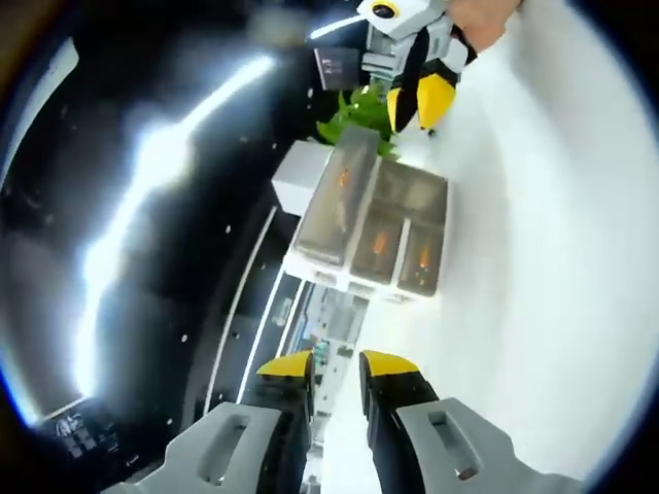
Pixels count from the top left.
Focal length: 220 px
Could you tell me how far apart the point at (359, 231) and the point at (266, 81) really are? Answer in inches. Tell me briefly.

~126.3 inches

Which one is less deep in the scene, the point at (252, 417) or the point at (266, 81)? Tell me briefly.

The point at (252, 417), I think.

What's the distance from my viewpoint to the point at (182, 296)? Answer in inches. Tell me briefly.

Close to 89.1 inches.

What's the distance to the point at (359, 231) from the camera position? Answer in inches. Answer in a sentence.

I'd estimate 12.3 inches.

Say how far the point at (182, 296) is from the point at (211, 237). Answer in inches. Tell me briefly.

Around 34.8 inches, point to point.

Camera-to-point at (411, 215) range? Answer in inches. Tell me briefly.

Somewhere near 13.1 inches.

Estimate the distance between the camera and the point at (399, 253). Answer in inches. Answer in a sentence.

It's 12.1 inches away.

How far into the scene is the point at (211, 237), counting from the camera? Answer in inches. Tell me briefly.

Depth: 100.9 inches.

